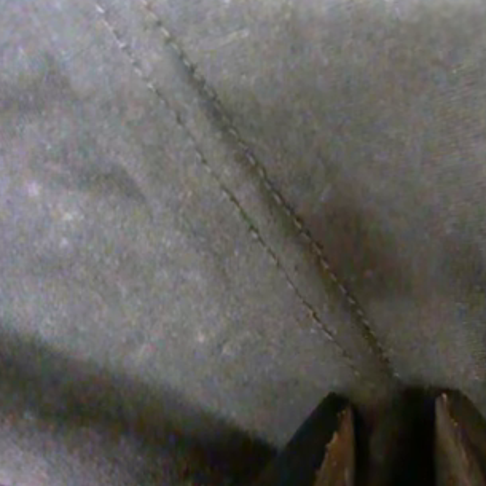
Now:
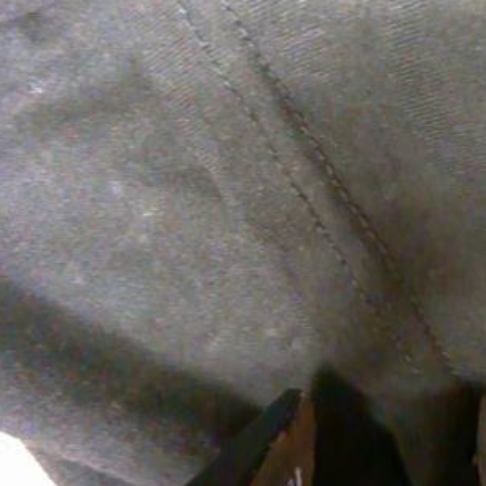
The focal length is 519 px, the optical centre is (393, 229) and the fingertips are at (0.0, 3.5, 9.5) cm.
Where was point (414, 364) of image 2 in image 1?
[355, 366]
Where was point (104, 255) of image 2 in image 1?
[21, 261]
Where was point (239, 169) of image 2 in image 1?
[166, 174]
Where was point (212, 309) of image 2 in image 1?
[138, 316]
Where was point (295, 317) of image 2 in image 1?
[225, 322]
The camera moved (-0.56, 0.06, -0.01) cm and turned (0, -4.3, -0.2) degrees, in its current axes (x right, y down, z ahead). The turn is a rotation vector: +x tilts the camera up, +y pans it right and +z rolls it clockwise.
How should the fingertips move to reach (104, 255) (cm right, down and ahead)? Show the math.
Match in image 1: (21, 261)
Lens distortion: small
Without the rotation = (21, 261) rotated by (0, 4.3, 0.2) degrees = (77, 258)
Parallax in x = 77 - 104 = -27 px
Pixels from centre = 77 - 393 = -316 px
Depth = (focal length × move right - pixels from centre × move ahead) / parallax = (519 × (-0.56) - (-316) × (-0.01)) / (-27) = (-290.64 - 3.16) / (-27) = -293.8 / (-27) = 10.9 cm
Right of the camera = (x - centre x) × depth / focal length = (104 - 393) × 10.9 / 519 = -6.1 cm
Down from the camera = (y - centre y) × depth / focal length = (255 - 229) × 10.9 / 519 = 0.5 cm
Offset = (right, down, depth) - fingertips = (-6.1, 0.5, 10.9) - (0.0, 3.5, 9.5) = (-6.1, -3.0, 1.4) cm
Between the fingers? no
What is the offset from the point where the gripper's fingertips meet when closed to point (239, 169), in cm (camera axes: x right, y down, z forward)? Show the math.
Match in image 1: (166, 174)
Lens distortion: small
Without the rotation = (166, 174) rotated by (0, 4.3, 0.2) degrees = (211, 175)
Parallax in x = 211 - 239 = -28 px
Pixels from centre = 211 - 393 = -182 px
Depth = (focal length × move right - pixels from centre × move ahead) / parallax = (519 × (-0.56) - (-182) × (-0.01)) / (-28) = (-290.64 - 1.82) / (-28) = -292.46 / (-28) = 10.4 cm
Right of the camera = (x - centre x) × depth / focal length = (239 - 393) × 10.4 / 519 = -3.1 cm
Down from the camera = (y - centre y) × depth / focal length = (169 - 229) × 10.4 / 519 = -1.2 cm
Offset = (right, down, depth) - fingertips = (-3.1, -1.2, 10.4) - (0.0, 3.5, 9.5) = (-3.1, -4.7, 0.9) cm
Between the fingers? no
